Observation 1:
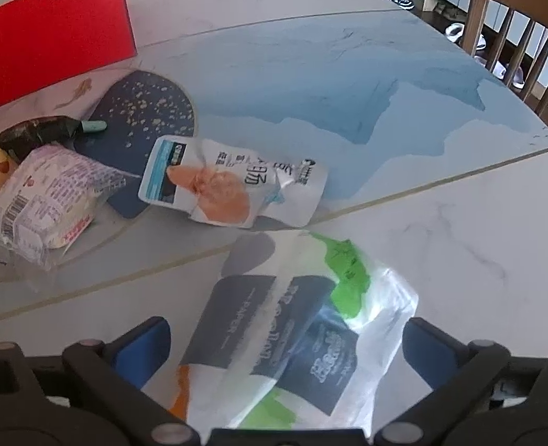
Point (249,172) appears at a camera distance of 22.7 cm.
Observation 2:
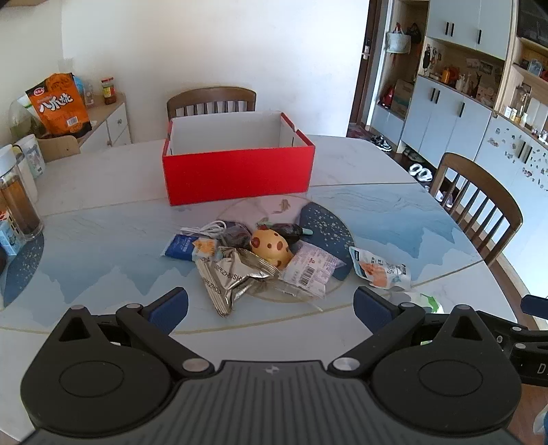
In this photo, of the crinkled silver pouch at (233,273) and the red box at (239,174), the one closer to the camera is the crinkled silver pouch.
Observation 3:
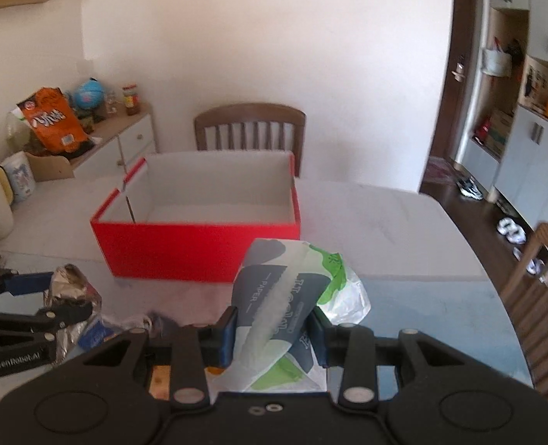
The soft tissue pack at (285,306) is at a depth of 12.1 cm.
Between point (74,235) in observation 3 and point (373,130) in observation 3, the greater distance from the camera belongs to point (373,130) in observation 3.
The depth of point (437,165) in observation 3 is 258.3 cm.
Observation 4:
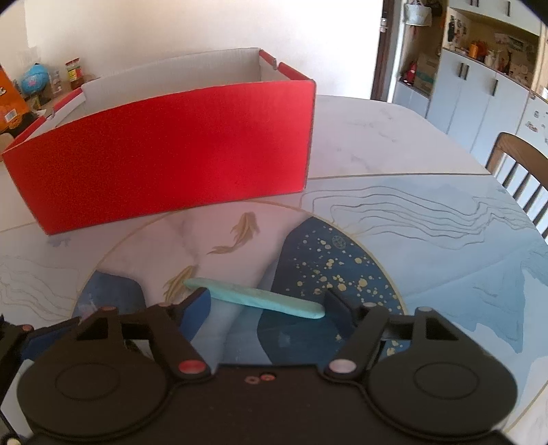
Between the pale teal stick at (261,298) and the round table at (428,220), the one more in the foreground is the pale teal stick.
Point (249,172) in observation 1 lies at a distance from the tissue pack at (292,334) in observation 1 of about 11.9 cm.
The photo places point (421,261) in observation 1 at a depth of 20.8 cm.
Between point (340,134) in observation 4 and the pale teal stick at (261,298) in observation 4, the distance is 27.1 cm.
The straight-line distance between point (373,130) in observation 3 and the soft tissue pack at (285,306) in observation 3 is 121.4 cm.
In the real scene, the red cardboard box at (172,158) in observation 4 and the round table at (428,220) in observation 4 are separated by 23.8 cm, point to point.
